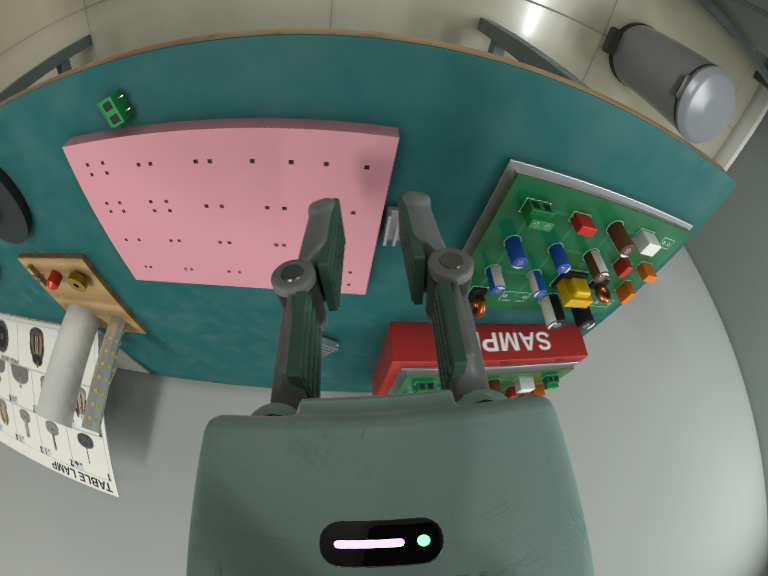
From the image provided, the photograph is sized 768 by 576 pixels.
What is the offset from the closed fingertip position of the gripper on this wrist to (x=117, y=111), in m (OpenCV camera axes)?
(-0.151, -0.083, -0.008)

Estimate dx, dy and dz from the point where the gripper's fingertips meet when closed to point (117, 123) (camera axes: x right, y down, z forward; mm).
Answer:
(-155, -78, -1)

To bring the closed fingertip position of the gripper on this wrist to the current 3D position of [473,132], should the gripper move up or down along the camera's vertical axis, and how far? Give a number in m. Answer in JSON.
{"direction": "up", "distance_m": 0.072}

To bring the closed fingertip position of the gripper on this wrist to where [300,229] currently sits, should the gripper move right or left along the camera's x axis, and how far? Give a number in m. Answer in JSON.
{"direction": "left", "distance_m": 0.054}

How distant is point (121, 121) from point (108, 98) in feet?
0.059

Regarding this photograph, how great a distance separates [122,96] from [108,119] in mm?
18

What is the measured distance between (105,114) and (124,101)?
14mm

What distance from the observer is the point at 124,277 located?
0.278 meters

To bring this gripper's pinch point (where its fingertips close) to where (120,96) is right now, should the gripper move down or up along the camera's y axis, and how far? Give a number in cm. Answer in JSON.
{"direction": "up", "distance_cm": 9.1}

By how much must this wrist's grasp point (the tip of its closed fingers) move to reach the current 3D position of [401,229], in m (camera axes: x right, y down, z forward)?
(0.013, -0.003, 0.000)

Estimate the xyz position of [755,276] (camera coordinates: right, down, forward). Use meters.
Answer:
(1.592, -0.049, 0.743)

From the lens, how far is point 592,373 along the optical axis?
0.713 meters

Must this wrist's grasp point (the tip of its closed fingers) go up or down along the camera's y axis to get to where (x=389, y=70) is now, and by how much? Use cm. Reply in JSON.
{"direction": "up", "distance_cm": 9.2}

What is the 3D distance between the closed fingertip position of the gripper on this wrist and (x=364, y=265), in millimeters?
128

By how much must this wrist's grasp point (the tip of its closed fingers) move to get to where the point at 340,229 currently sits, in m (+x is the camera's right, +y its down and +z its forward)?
(-0.013, -0.004, 0.000)

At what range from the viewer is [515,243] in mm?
235

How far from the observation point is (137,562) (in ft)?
1.109

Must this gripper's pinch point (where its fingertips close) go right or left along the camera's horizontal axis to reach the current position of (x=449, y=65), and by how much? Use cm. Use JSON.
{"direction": "right", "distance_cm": 3.9}

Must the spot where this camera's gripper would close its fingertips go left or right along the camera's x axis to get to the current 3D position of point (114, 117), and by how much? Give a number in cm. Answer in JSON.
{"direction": "left", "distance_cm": 15.5}

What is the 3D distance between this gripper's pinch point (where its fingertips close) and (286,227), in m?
0.111
